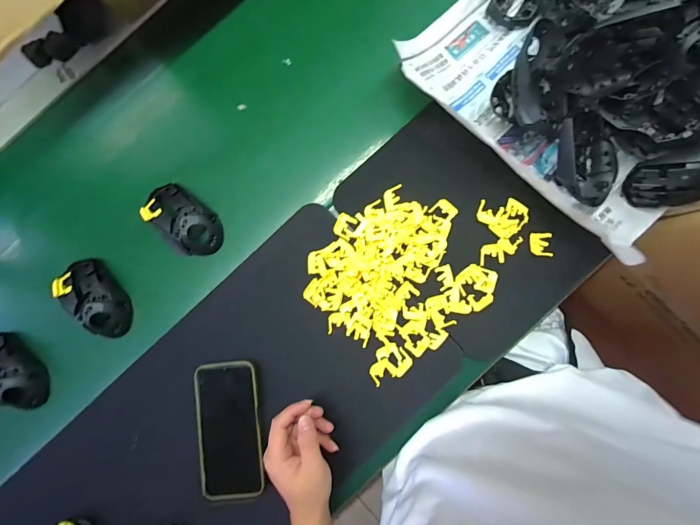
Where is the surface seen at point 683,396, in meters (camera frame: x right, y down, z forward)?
(0.688, 0.276, 0.680)

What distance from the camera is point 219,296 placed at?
441 millimetres

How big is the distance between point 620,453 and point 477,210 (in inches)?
11.04

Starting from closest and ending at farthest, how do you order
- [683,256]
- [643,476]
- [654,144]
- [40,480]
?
[643,476] < [654,144] < [40,480] < [683,256]

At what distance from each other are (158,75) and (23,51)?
0.193 metres

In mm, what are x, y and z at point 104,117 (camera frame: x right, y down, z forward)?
(-362, -213, 485)

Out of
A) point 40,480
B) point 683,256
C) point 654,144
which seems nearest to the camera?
point 654,144

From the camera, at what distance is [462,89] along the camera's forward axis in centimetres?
43.5

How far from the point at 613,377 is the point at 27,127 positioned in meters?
0.863

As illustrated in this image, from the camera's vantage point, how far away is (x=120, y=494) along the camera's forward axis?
0.430m

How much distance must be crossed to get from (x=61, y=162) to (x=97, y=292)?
216mm

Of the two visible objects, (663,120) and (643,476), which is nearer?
(643,476)

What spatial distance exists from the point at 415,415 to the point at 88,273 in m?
0.466

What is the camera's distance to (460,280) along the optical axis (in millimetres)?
423

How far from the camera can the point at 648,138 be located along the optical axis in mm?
390

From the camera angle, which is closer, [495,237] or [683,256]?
[495,237]

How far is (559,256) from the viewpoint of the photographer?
0.423 meters

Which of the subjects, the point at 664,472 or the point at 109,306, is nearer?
the point at 664,472

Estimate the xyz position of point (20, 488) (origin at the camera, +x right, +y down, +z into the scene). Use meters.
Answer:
(-0.428, 0.293, 0.428)

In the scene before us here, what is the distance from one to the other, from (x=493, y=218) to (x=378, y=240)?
15.1 centimetres

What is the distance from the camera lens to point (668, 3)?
1.069 feet

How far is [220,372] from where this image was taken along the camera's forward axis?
1.390ft

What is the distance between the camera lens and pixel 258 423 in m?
0.417
